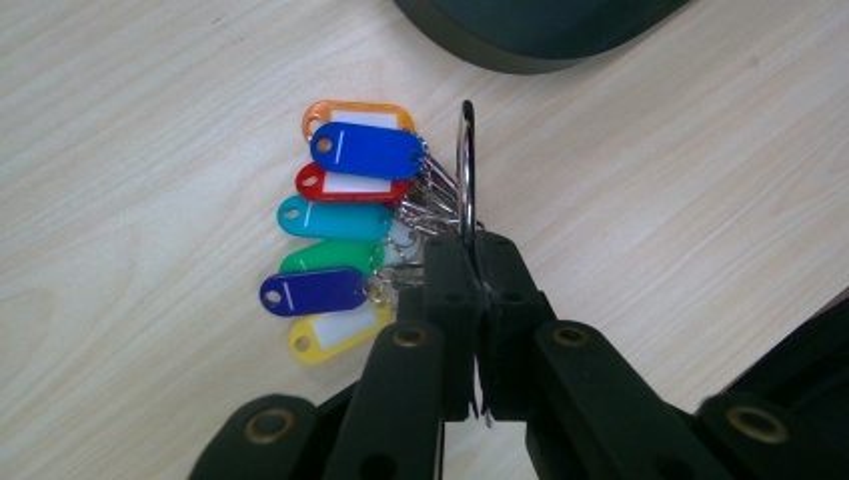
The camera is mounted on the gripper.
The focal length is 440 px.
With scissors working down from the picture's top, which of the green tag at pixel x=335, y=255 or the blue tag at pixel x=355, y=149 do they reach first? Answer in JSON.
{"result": "the blue tag"}
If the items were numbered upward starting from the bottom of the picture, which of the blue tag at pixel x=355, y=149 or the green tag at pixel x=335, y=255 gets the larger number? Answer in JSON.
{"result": "the blue tag"}
